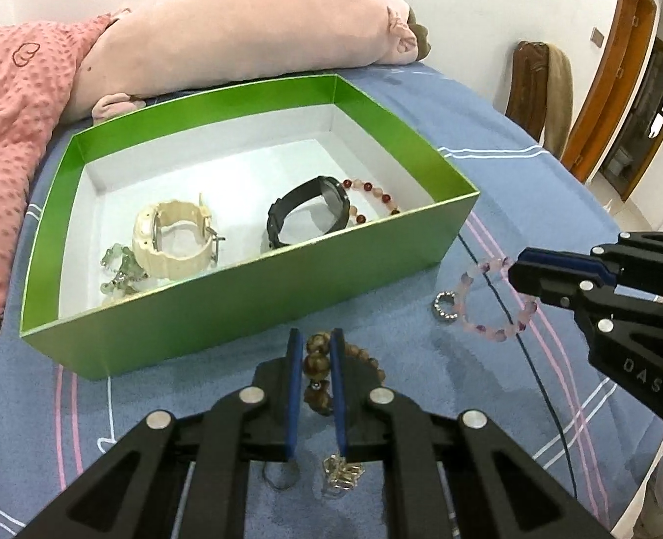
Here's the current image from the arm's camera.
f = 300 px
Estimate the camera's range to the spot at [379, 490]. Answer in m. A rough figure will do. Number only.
0.13
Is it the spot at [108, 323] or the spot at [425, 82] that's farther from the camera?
spot at [425, 82]
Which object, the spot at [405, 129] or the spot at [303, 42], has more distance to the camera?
spot at [303, 42]
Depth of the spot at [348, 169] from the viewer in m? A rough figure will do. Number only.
0.28
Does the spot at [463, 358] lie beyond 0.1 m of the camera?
yes
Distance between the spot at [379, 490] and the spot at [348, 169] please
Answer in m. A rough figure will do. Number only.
0.27
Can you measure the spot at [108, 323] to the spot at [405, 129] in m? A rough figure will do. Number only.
0.24
